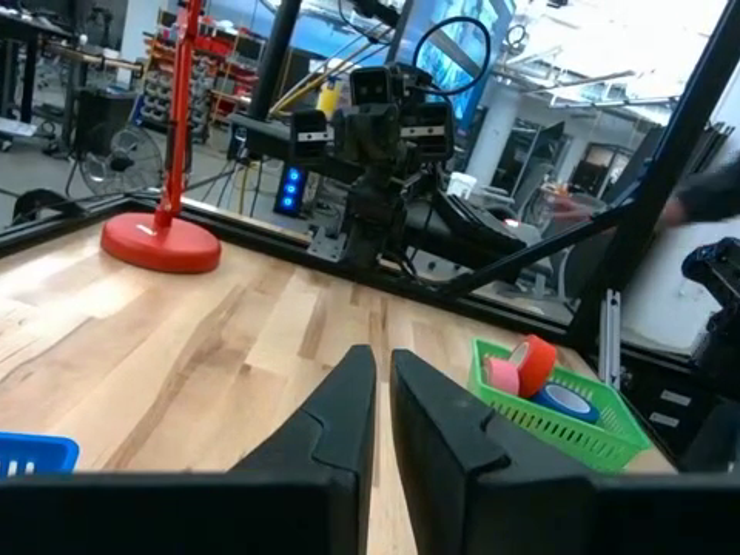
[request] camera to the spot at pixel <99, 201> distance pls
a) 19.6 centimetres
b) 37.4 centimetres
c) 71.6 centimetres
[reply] c
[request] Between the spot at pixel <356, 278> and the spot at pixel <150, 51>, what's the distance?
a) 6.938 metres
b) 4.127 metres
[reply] b
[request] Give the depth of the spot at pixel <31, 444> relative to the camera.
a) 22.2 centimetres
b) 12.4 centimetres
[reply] a
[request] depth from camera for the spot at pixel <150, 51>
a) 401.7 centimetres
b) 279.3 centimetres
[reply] a
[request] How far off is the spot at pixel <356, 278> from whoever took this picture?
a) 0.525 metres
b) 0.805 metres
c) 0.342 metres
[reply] b
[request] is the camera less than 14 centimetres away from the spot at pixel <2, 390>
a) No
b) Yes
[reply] a
